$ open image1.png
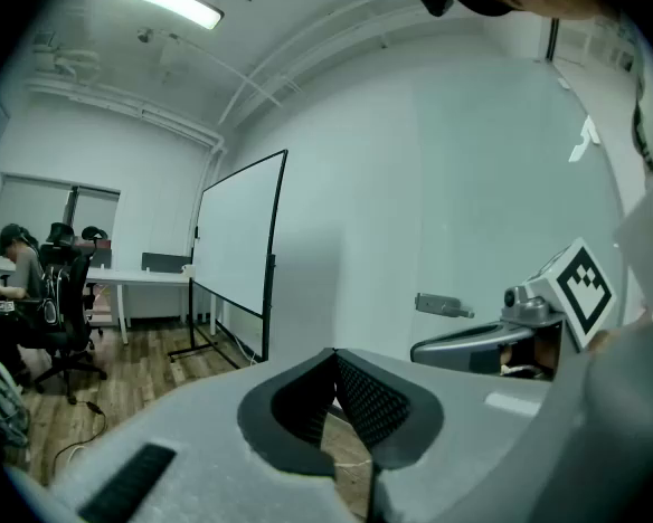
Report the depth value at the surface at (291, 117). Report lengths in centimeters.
173 cm
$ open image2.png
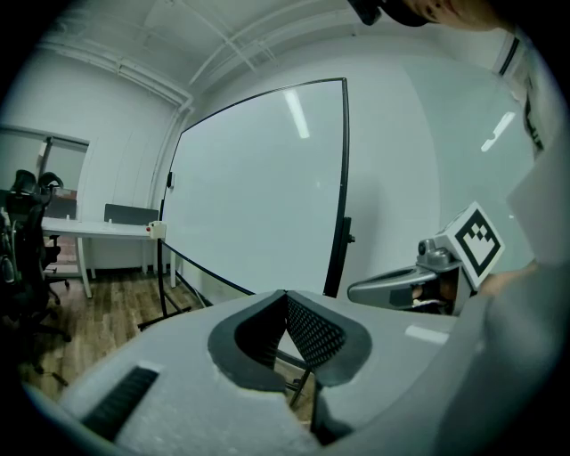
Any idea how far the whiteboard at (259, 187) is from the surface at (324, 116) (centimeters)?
34 cm
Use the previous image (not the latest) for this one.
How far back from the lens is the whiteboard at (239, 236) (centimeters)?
97 cm
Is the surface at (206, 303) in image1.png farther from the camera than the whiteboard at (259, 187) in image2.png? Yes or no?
Yes
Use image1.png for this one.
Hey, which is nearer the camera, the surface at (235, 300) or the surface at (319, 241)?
The surface at (235, 300)
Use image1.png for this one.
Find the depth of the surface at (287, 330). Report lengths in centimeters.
133 cm
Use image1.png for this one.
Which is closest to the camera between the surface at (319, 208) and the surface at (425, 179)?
The surface at (425, 179)
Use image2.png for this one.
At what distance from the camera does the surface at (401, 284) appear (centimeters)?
11 cm
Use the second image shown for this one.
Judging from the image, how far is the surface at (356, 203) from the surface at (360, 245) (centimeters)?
24 cm
